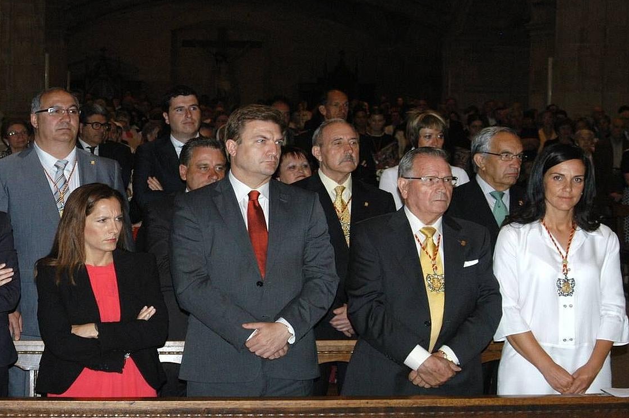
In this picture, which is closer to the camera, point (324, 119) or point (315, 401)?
point (315, 401)

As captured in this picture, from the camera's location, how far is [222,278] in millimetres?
3878

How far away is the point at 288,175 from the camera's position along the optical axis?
5592 millimetres

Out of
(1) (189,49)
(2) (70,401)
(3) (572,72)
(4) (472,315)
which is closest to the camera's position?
(2) (70,401)

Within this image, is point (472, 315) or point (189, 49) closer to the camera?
point (472, 315)

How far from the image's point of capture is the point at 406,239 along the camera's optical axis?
4008 mm

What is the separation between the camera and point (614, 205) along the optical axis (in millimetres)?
9487

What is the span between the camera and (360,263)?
4.02 metres

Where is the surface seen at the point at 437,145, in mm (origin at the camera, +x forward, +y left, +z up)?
(5860, -719, 372)

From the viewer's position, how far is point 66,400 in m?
3.40

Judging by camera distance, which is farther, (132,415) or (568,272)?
(568,272)

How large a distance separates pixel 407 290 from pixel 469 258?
0.29 metres

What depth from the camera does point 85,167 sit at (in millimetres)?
4800

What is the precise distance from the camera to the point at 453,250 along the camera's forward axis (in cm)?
401

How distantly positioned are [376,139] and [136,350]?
20.9 feet

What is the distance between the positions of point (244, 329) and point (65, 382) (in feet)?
2.40

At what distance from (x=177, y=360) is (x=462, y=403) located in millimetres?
1612

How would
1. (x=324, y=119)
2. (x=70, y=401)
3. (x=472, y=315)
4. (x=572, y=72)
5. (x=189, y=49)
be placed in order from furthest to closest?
(x=189, y=49) > (x=572, y=72) > (x=324, y=119) > (x=472, y=315) > (x=70, y=401)

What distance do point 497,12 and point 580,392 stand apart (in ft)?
69.4

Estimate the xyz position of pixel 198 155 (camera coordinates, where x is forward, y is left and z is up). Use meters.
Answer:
(4.96, 0.58, 0.27)

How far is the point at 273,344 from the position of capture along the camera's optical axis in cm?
374

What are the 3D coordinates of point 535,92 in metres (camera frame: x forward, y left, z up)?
(19.01, -4.20, 2.21)

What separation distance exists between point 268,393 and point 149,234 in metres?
1.30
